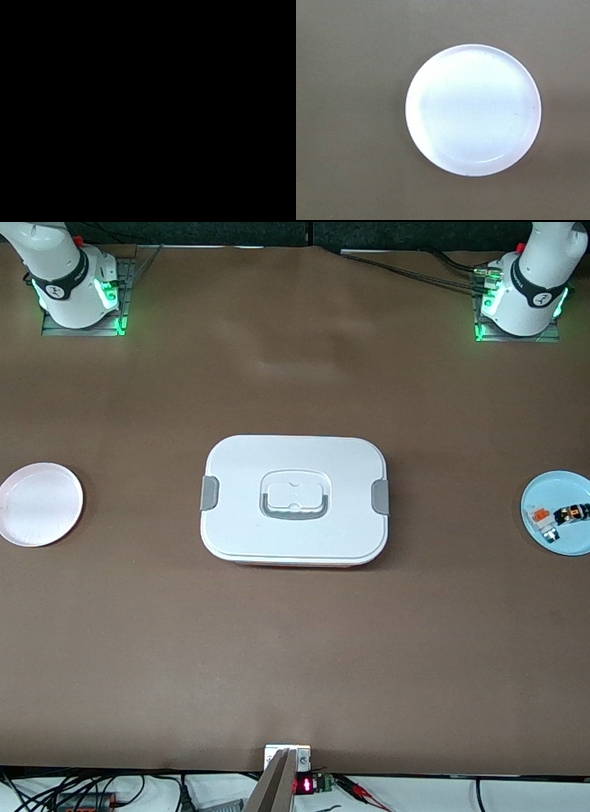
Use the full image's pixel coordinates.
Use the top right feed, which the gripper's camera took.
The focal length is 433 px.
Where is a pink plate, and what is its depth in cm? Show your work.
Location: (473, 109)
Endpoints: (405, 110), (541, 110)
Size in pixels = 541 - 405 = 136 px
Real size ≈ 18.6 cm
Depth = focal length × real size / size in pixels = 433 × 18.6 / 136 = 59.2 cm
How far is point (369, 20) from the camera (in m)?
0.586
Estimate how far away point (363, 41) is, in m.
0.591
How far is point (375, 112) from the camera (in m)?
0.607
